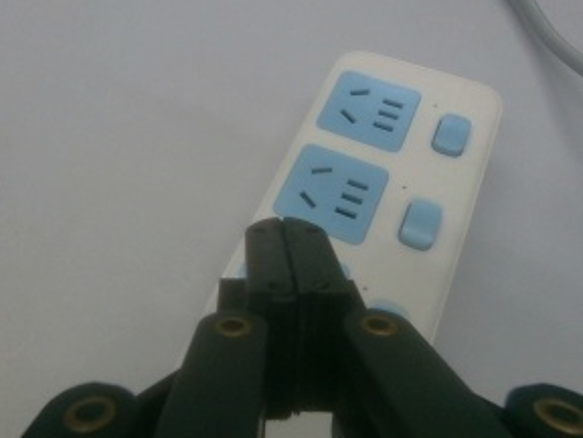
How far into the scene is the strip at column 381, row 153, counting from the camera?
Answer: 17.2 cm
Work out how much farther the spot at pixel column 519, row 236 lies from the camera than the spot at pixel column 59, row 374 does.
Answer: 4.6 cm
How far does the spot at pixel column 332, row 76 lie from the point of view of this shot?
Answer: 19.5 cm
